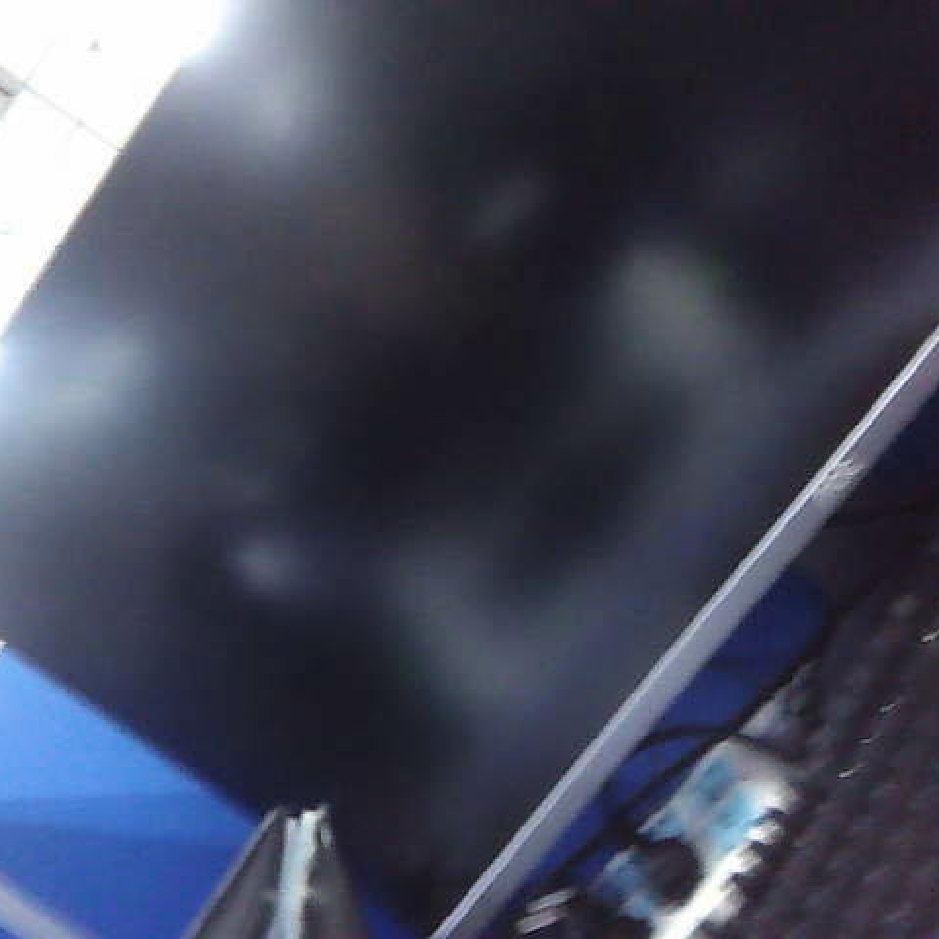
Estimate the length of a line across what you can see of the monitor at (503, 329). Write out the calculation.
Actual span ≈ 34.1 cm
Opposite edges: (165, 88), (770, 520)
Span in the image = √((770 − 165)² + (520 − 88)²) = 743 px
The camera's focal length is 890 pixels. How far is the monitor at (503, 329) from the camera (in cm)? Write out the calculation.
Depth = focal length × actual span / span in the image = 890 × 34.1 / 743 = 40.8 cm
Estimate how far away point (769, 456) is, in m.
0.42
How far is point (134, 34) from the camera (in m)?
3.84
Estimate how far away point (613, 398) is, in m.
0.41
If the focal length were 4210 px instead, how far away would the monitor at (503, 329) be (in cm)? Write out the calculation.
Depth = focal length × actual span / span in the image = 4210 × 34.1 / 743 = 193.2 cm
